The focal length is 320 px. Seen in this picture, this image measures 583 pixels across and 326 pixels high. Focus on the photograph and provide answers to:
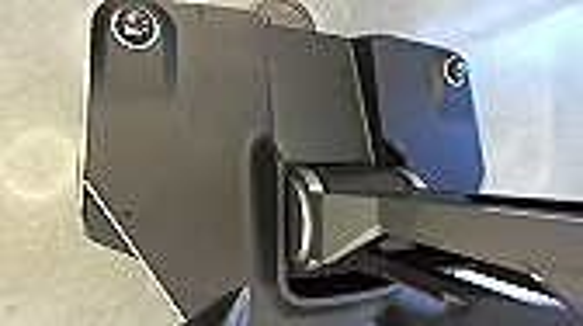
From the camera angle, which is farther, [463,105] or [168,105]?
[463,105]

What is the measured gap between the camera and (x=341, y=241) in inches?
12.58

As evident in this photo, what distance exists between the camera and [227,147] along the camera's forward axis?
414 millimetres

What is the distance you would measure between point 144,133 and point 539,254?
0.395 metres

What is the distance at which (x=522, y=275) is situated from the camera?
0.771 feet

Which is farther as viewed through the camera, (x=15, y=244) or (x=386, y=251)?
(x=15, y=244)

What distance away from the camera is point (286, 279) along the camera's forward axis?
0.397 m

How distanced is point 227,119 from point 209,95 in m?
0.040

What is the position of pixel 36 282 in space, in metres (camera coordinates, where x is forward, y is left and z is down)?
(0.609, 0.494, 0.232)

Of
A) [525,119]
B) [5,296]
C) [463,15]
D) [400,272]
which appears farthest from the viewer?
[525,119]

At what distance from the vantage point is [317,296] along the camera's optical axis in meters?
0.406

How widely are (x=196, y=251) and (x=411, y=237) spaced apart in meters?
0.253

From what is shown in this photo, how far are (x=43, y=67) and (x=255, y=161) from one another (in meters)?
0.511

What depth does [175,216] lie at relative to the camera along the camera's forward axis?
38.2 centimetres

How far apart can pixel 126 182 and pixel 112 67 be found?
0.461 ft

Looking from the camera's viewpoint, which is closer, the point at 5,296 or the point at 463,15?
the point at 5,296

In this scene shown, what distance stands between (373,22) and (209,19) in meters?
0.599

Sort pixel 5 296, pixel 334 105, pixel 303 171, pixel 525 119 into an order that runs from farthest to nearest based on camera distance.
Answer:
pixel 525 119 > pixel 5 296 > pixel 334 105 > pixel 303 171

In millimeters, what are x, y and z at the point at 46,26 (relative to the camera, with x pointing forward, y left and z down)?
(611, 475, -267)

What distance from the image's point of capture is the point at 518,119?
111.0cm

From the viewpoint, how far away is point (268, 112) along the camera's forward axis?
1.460ft

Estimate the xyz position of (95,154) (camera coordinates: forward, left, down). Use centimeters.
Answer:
(36.6, 22.8, -1.0)

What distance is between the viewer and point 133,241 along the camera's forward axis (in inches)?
14.34
